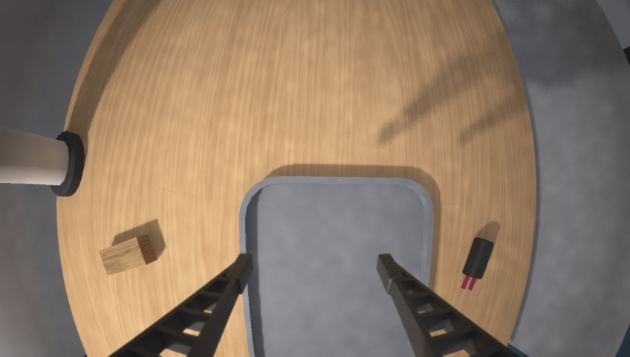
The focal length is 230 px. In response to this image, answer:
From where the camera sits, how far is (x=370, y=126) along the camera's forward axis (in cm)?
21.3

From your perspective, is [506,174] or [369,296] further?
[506,174]

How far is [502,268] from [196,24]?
49.8 cm

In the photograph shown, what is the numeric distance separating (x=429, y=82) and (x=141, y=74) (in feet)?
1.126

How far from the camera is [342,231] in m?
0.202

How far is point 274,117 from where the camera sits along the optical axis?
0.684ft

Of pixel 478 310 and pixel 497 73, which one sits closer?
pixel 478 310

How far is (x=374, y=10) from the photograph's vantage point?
0.741 ft

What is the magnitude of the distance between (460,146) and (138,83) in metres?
0.383

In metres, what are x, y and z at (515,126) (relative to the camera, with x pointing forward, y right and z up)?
(0.228, 0.279, 0.072)

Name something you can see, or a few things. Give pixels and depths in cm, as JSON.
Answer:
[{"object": "block", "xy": [128, 255], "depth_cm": 16.9}, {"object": "charger", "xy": [477, 261], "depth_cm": 19.1}, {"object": "tray", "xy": [330, 263], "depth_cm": 19.9}]

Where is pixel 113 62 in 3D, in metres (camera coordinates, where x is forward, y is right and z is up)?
(0.202, -0.282, 0.162)

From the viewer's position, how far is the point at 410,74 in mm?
221

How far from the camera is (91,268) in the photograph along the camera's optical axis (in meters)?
0.182

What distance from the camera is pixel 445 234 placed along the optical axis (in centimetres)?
21.1

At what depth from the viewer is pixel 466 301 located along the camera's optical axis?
207 mm

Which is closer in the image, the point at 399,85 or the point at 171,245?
the point at 171,245

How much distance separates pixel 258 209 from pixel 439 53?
275 millimetres
